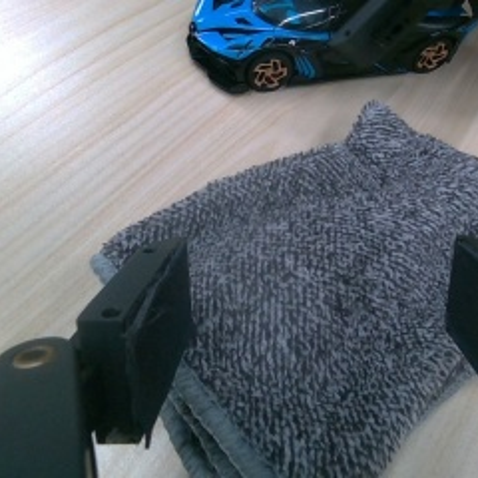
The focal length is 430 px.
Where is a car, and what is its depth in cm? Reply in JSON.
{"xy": [303, 38], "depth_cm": 20.0}
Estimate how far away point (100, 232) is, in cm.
16.6
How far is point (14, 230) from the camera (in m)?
0.16
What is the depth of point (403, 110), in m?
0.22
